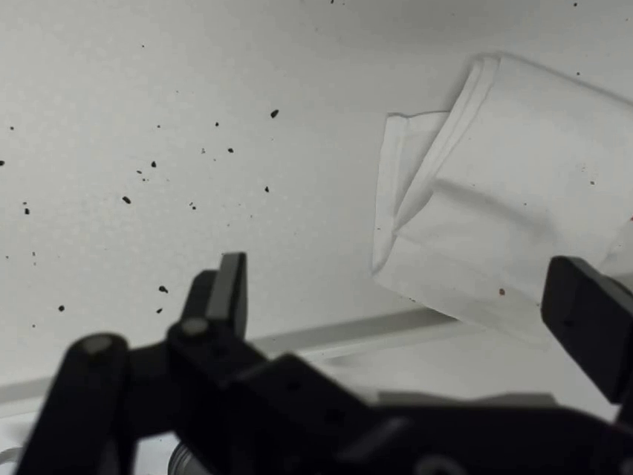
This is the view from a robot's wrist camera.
[request] Tell me how far it is between the tray at x=173, y=78 and the white towel at x=519, y=175.
1. 165 millimeters
2. 261 millimeters
[reply] 2
[request] For a two-finger grasp, how wide is the white towel?
1. 292 millimeters
2. 183 millimeters
[reply] 2
